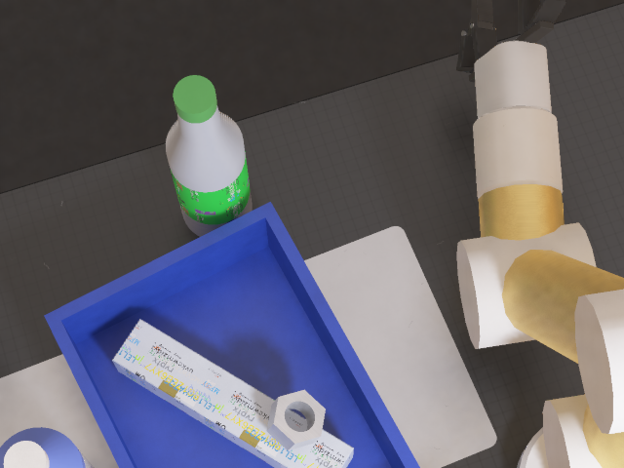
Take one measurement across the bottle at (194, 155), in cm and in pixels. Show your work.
Real span ≈ 5.8 cm
Opposite edges: (168, 163), (243, 143)
Span in pixels = √((243 − 168)² + (163 − 143)²) = 78 px
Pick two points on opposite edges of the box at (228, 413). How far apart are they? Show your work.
Real span ≈ 4.6 cm
Opposite edges: (218, 432), (247, 383)
Span in pixels = √((247 − 218)² + (432 − 383)²) = 57 px
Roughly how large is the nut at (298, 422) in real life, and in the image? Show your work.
Real span ≈ 4.3 cm
Opposite edges: (275, 400), (316, 439)
Span in pixels = √((316 − 275)² + (439 − 400)²) = 57 px
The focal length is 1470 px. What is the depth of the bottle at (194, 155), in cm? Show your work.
Distance = focal length × real span / span in pixels = 1470 × 5.8 / 78 = 109.3 cm
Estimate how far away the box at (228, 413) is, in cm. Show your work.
Distance = focal length × real span / span in pixels = 1470 × 4.6 / 57 = 118.6 cm
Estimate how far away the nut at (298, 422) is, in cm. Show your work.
Distance = focal length × real span / span in pixels = 1470 × 4.3 / 57 = 110.9 cm
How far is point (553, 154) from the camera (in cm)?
111.4
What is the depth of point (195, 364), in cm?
116.9
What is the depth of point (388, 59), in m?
2.05
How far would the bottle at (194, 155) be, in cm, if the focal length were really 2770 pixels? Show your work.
Distance = focal length × real span / span in pixels = 2770 × 5.8 / 78 = 206.0 cm
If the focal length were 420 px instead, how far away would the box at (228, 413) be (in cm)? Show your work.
Distance = focal length × real span / span in pixels = 420 × 4.6 / 57 = 33.9 cm
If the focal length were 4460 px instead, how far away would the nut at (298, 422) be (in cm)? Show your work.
Distance = focal length × real span / span in pixels = 4460 × 4.3 / 57 = 336.5 cm
